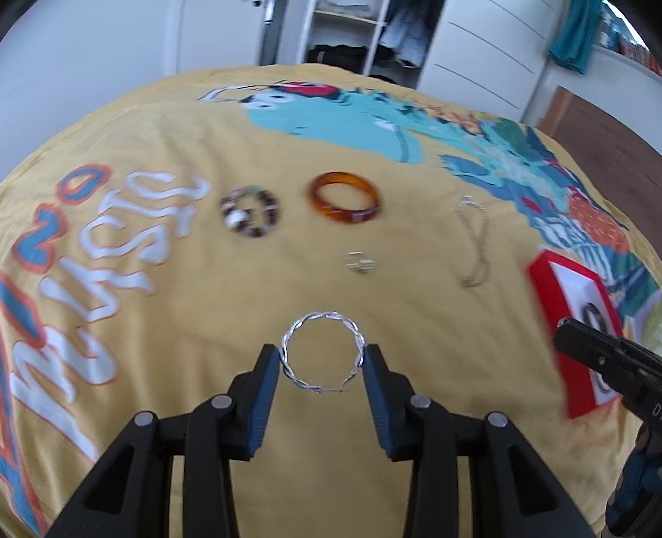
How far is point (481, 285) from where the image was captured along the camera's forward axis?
24.1cm

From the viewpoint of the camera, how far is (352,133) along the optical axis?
40.6 centimetres

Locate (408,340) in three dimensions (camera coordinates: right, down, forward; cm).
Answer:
(5.7, 5.1, 18.4)

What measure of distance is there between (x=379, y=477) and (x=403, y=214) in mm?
247

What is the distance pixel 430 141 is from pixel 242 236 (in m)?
0.457

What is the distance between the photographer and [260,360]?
0.329 ft

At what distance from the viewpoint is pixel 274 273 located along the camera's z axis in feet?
0.647

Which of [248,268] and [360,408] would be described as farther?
[248,268]

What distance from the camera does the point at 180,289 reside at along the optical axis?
0.164m

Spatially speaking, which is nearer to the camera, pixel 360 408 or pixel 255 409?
pixel 255 409

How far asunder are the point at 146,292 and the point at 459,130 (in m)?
0.826

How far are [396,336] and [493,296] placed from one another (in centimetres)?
13.1

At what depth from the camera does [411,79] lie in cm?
129.5

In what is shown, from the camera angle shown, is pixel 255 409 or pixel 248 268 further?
pixel 248 268

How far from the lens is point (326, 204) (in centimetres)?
25.5

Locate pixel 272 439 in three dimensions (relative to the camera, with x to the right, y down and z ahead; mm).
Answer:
(-30, 90, 119)

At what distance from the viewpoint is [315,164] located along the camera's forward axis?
30.7cm

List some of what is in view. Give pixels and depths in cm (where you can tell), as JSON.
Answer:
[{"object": "yellow bedspread", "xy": [455, 336], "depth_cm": 19.4}, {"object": "twisted silver hoop", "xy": [325, 315]}, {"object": "silver chain", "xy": [481, 255]}, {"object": "amber bangle", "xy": [346, 216]}, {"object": "beaded bracelet", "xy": [238, 216]}]
